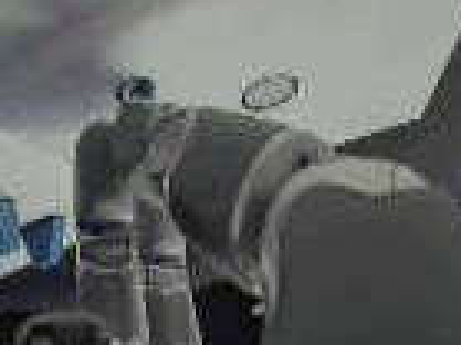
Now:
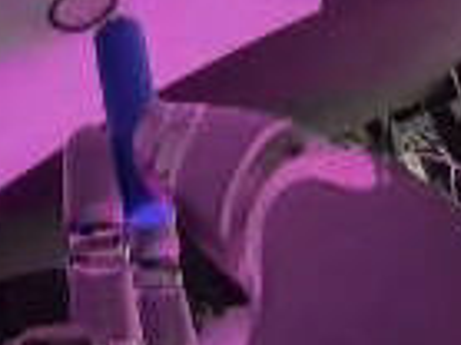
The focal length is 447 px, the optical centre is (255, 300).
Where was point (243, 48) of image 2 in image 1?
[353, 141]
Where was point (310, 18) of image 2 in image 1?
[410, 123]
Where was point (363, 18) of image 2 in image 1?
[448, 126]
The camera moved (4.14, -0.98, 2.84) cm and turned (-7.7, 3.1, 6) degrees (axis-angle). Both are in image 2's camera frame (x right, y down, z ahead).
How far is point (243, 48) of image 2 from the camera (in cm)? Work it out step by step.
In image 1: (353, 141)
Lens distortion: too large to triangulate
Depth by eye: about 22.0 cm
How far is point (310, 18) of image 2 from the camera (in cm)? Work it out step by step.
In image 1: (410, 123)
Lens distortion: too large to triangulate
Depth by eye: about 22.2 cm
